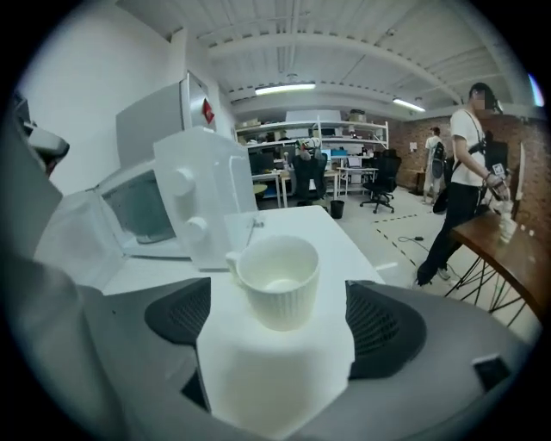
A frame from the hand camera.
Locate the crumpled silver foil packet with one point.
I can't tell, because I don't see any crumpled silver foil packet.

distance from camera to the surface at [349, 301]? A rough figure will do.
About 3 inches.

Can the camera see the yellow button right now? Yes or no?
No.

What's the depth of the surface at [270, 214] in this frame? A rough figure will do.
About 20 inches.

distance from camera to the white ribbed cup? A rough figure will do.
About 7 inches.

